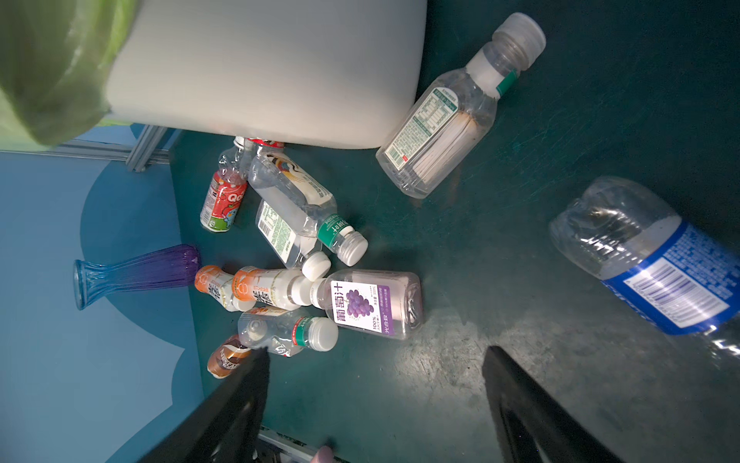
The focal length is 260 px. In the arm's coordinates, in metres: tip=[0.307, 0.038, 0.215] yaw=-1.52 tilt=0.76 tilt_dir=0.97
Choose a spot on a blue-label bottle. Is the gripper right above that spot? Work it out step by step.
Blue-label bottle: pixel (648, 272)
Going straight down, the gripper lands at: (493, 262)
Gap right in the image ≈ 0.096 m
Gap up in the image ≈ 0.016 m, ignoring height (the point only appears below the landing spot because of the viewpoint)
Image right, in the arm's axes = (cos(yaw), sin(yaw)) = (cos(-1.52), sin(-1.52)) = (0.051, -0.999)
Image up, in the arm's axes = (-sin(yaw), cos(yaw)) = (0.999, 0.051)
Move = gap right · image right + gap up · image up = 0.096 · (0.051, -0.999) + 0.016 · (0.999, 0.051) = (0.021, -0.095) m
Target = tip + move = (0.307, 0.038) + (0.021, -0.095) = (0.328, -0.057) m
Distance to move = √(0.021² + (-0.095)²) = 0.097 m
Lined up (within 0.02 m)? 0.097 ≥ 0.02, so no
